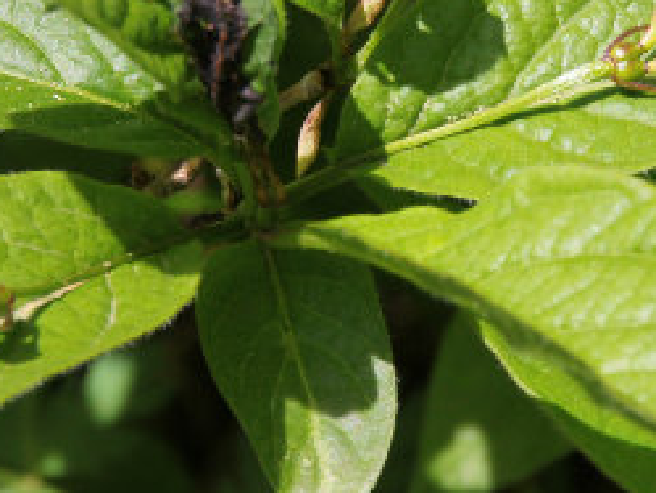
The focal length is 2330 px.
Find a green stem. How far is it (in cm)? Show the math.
Pixel: (462, 125)
Edge pixels: (288, 193), (609, 69)
Span in pixels = √((609 − 288)² + (193 − 69)²) = 344 px
Real span ≈ 4.3 cm
Distance from the camera = focal length × real span / span in pixels = 2330 × 4.3 / 344 = 29.1 cm
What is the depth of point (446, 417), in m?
0.430
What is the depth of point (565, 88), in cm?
29.1
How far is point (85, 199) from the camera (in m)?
0.282
